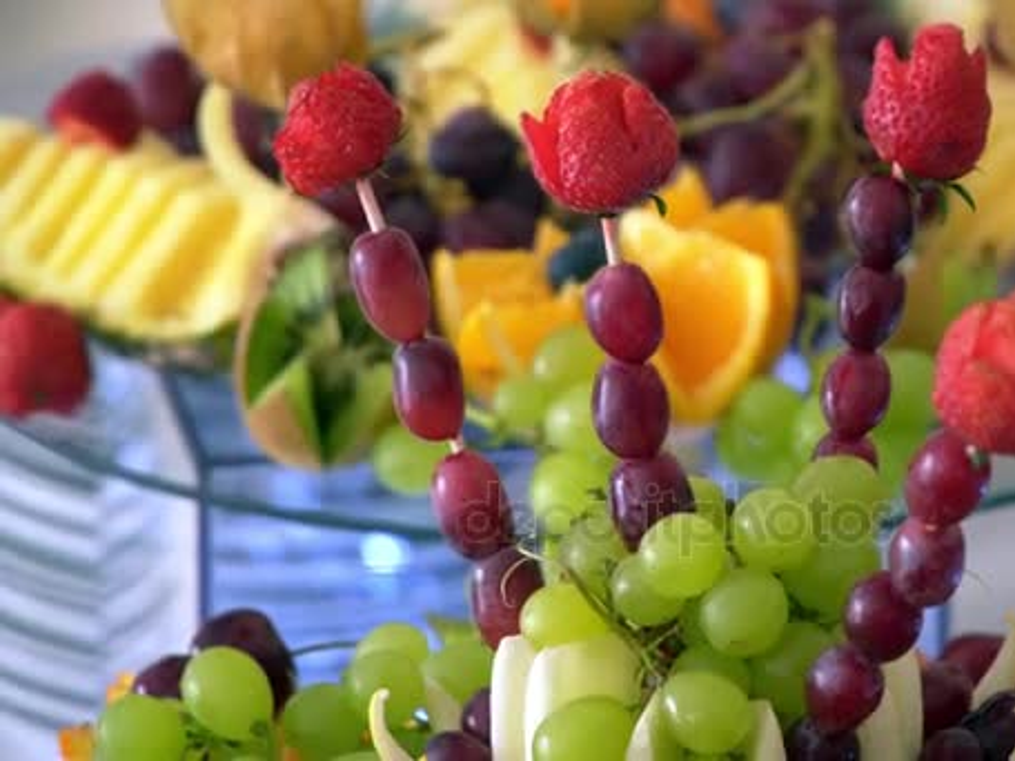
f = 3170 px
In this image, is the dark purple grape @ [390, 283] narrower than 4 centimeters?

yes

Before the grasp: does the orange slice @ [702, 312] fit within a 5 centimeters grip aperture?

yes

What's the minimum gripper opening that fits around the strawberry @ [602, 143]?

Approximately 2.9 centimeters.

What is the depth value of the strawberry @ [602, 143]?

I'd say 62.3 centimeters.

